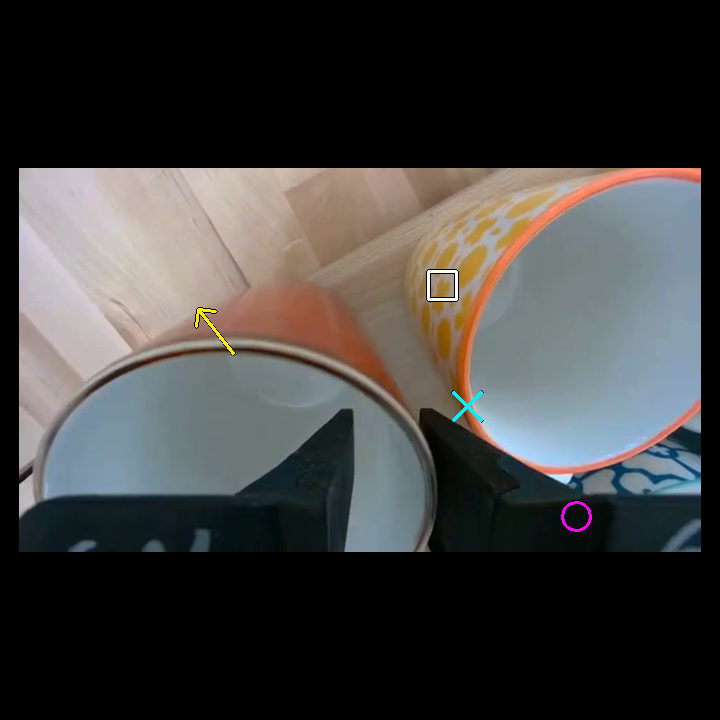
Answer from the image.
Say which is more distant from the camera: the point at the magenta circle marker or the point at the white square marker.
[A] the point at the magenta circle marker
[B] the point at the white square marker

[B]

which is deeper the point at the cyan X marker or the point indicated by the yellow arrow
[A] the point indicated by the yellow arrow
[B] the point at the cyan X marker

[A]

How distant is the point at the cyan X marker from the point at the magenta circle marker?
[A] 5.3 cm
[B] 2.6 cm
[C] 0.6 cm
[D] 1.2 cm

[A]

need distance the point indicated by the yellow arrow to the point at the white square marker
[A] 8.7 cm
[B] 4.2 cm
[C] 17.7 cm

[C]

